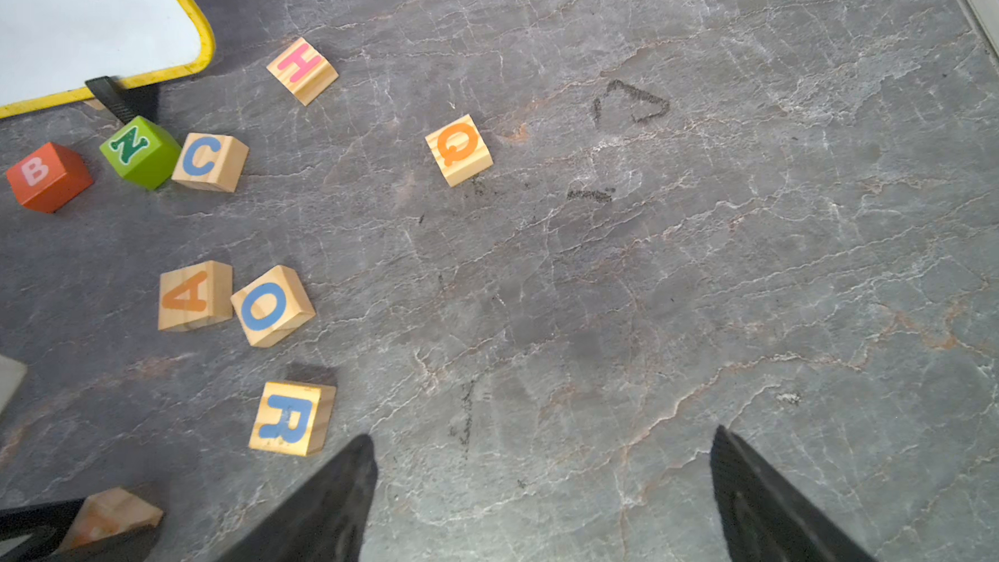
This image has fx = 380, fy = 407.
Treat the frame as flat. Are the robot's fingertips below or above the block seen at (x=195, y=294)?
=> below
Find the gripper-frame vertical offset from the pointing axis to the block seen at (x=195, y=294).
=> down: 2.9 centimetres
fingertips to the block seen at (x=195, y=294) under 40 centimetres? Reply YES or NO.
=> YES
